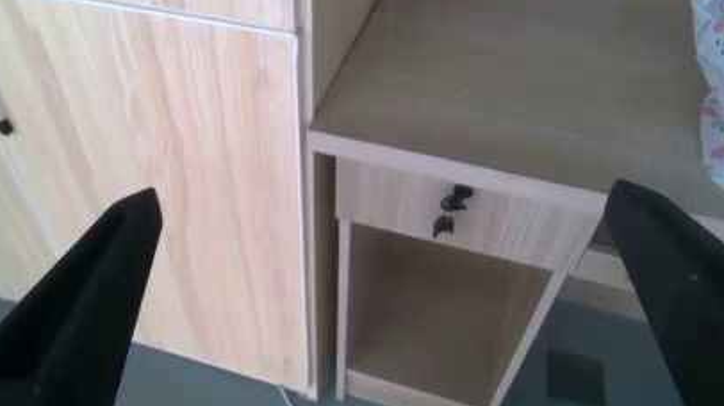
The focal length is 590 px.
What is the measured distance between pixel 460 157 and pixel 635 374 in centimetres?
76.6

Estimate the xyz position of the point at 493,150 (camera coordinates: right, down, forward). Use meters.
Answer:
(0.127, -0.049, 0.580)

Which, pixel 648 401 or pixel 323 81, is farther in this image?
pixel 648 401

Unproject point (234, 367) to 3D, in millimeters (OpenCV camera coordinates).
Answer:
(-219, 286, 984)

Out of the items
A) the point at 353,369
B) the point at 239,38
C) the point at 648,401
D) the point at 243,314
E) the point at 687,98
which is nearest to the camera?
the point at 239,38

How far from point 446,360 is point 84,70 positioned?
71.7cm

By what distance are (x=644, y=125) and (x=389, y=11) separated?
1.059ft

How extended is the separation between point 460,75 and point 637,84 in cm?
19.2

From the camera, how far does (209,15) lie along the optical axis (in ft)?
1.708

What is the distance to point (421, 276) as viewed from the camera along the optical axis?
1102 millimetres

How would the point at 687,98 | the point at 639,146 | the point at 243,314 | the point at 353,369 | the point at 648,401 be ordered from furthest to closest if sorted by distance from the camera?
1. the point at 648,401
2. the point at 353,369
3. the point at 243,314
4. the point at 687,98
5. the point at 639,146

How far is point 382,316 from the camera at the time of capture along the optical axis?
1043 mm

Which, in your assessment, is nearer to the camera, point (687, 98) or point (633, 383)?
point (687, 98)

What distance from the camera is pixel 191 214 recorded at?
72.1 cm

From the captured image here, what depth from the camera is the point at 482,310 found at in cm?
106.3

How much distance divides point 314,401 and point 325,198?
508 mm

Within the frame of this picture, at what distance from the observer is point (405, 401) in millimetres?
1000

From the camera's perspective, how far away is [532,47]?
70.3cm

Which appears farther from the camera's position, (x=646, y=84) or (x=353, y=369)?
(x=353, y=369)

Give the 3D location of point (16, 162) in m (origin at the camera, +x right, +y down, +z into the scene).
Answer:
(-0.448, -0.052, 0.737)

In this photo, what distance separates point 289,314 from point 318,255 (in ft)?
0.425

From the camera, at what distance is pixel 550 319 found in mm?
1167

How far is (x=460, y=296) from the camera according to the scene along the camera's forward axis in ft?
3.544
